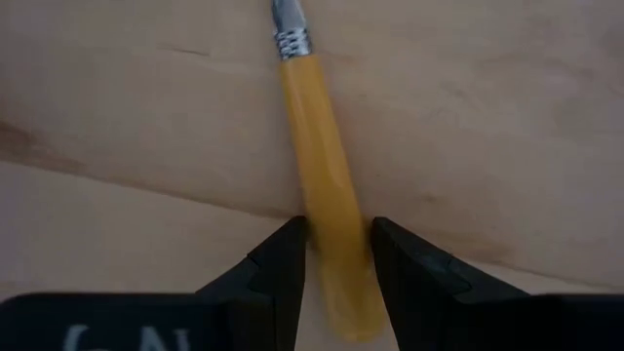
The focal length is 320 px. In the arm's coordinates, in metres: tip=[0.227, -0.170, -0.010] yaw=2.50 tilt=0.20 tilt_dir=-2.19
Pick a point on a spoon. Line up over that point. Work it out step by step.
Spoon: at (314, 167)
Going straight down, the gripper lands at: (343, 233)
Gap right in the image ≈ -0.010 m
Gap up in the image ≈ 0.024 m
Image right, in the arm's axes = (cos(yaw), sin(yaw)) = (cos(2.50), sin(2.50)) = (-0.801, 0.598)
Image up, in the arm's axes = (-sin(yaw), cos(yaw)) = (-0.598, -0.801)
Move = gap right × image right + gap up × image up = -0.010 × (-0.801, 0.598) + 0.024 × (-0.598, -0.801) = (-0.006, -0.025) m
Goal = tip + move = (0.227, -0.170) + (-0.006, -0.025) = (0.221, -0.195) m
Distance to move = √((-0.006)² + (-0.025)²) = 0.026 m
Lined up before moving (within 0.02 m)? 0.026 ≥ 0.02, so no
